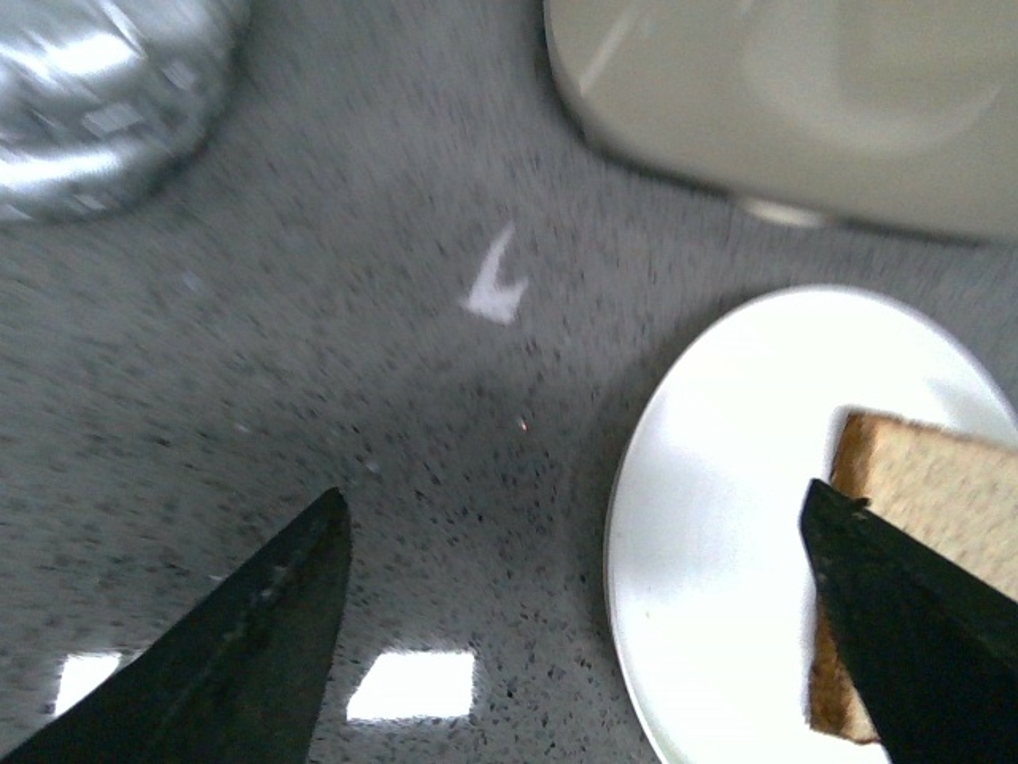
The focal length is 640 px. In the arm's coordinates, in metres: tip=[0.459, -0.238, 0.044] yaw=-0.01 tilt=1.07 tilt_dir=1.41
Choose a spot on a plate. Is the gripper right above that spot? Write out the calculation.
Plate: pixel (708, 584)
Going straight down, the gripper lands at: (429, 630)
Error right in the picture ≈ 0.092 m
Error up in the picture ≈ 0.017 m
Picture right, in the arm's axes = (cos(yaw), sin(yaw)) = (cos(-0.01), sin(-0.01)) = (1.000, -0.010)
Picture up, in the arm's axes = (-sin(yaw), cos(yaw)) = (0.010, 1.000)
Move = error right × picture right + error up × picture up = 0.092 × (1.000, -0.010) + 0.017 × (0.010, 1.000) = (0.092, 0.016) m
New position = tip + move = (0.459, -0.238) + (0.092, 0.016) = (0.551, -0.222) m
Distance to move = √(0.092² + 0.016²) = 0.093 m
Lined up (within 0.02 m)? 0.093 ≥ 0.02, so no
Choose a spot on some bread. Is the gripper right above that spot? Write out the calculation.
Bread: pixel (939, 484)
Going straight down, the gripper lands at: (429, 630)
Error right in the picture ≈ 0.176 m
Error up in the picture ≈ 0.053 m
Picture right, in the arm's axes = (cos(yaw), sin(yaw)) = (cos(-0.01), sin(-0.01)) = (1.000, -0.010)
Picture up, in the arm's axes = (-sin(yaw), cos(yaw)) = (0.010, 1.000)
Move = error right × picture right + error up × picture up = 0.176 × (1.000, -0.010) + 0.053 × (0.010, 1.000) = (0.177, 0.051) m
New position = tip + move = (0.459, -0.238) + (0.177, 0.051) = (0.636, -0.187) m
Distance to move = √(0.177² + 0.051²) = 0.184 m
Lined up (within 0.02 m)? 0.184 ≥ 0.02, so no
